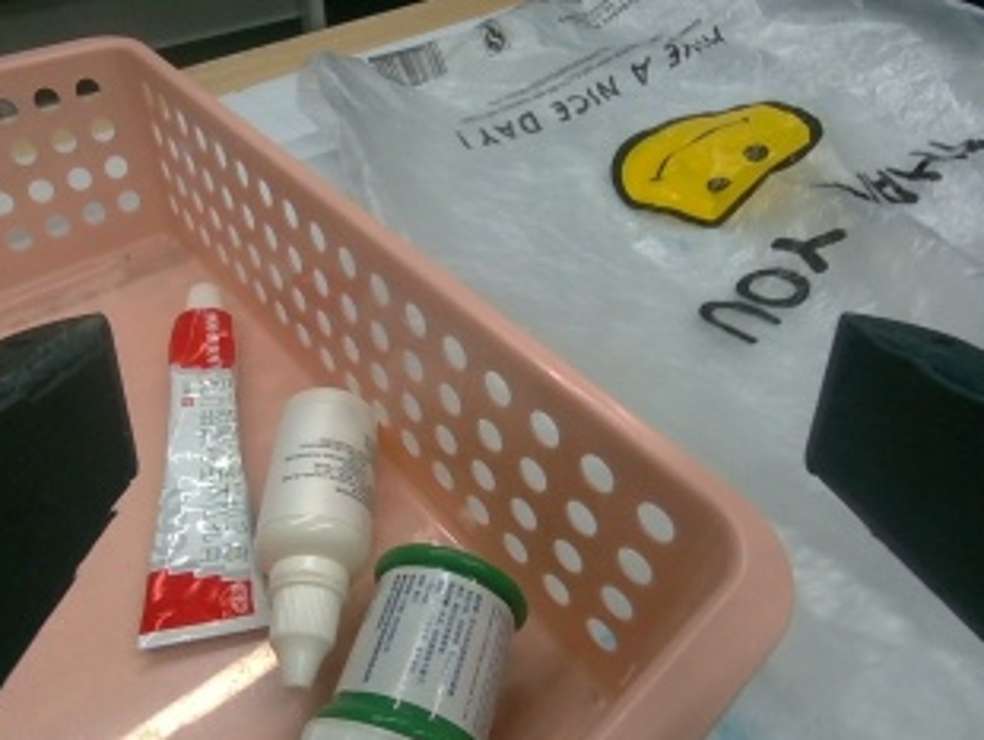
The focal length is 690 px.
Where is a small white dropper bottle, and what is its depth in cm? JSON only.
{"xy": [312, 509], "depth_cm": 17.9}
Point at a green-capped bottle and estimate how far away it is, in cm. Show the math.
Location: (420, 659)
Endpoints: (354, 649), (500, 691)
Size in pixels = sqrt((500 - 354)**2 + (691 - 649)**2) = 152 px
True size ~ 3.3 cm
Depth = focal length * true size / size in pixels = 690 * 3.3 / 152 = 15.0 cm
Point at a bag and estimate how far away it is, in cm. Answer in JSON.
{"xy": [652, 271], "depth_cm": 29.3}
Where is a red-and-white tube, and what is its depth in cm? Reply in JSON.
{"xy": [195, 462], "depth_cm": 20.8}
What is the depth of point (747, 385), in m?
0.251
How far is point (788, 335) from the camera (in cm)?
26.7
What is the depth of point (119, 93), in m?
0.264
